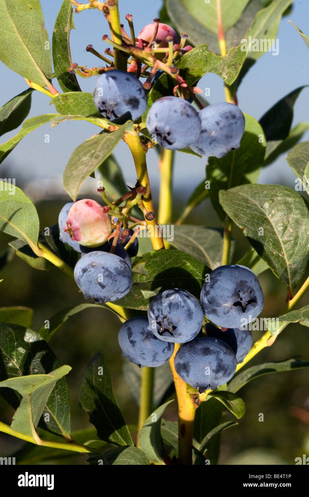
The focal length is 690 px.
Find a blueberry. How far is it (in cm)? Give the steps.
Position in the image: (232, 296)
Edges: (222, 326), (241, 266)
Apparent size = √((241 - 222)² + (326 - 266)²) = 63 px
Actual size ≈ 1.6 cm
Distance from the camera = focal length × actual size / apparent size = 690 × 1.6 / 63 = 17.5 cm
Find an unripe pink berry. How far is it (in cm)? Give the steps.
Position in the image: (88, 223)
Edges: (75, 202), (101, 244)
Apparent size = √((101 - 75)² + (244 - 202)²) = 49 px
Actual size ≈ 1.3 cm
Distance from the camera = focal length × actual size / apparent size = 690 × 1.3 / 49 = 18.3 cm
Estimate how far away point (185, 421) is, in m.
0.200
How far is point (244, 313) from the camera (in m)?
0.176
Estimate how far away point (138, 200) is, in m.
0.177
